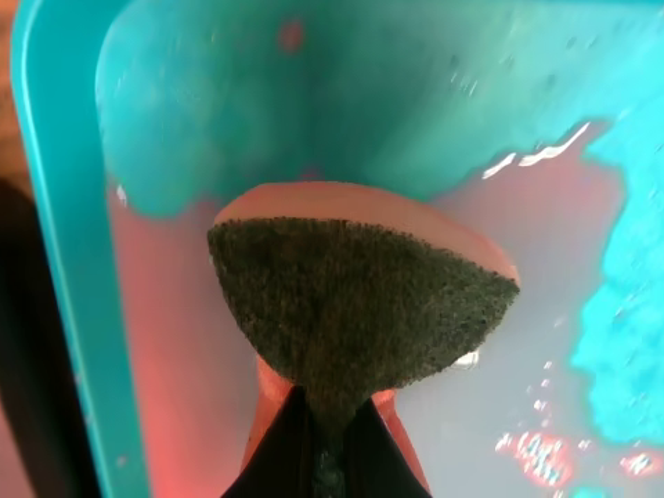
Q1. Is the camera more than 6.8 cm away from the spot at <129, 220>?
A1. yes

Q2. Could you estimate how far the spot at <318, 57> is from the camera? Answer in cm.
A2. 12.0

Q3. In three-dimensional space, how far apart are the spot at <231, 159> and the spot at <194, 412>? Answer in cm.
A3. 10.7

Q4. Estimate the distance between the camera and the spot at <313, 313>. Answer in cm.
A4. 8.1

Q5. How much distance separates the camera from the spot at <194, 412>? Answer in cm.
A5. 18.0

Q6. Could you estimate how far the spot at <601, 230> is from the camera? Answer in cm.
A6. 13.4

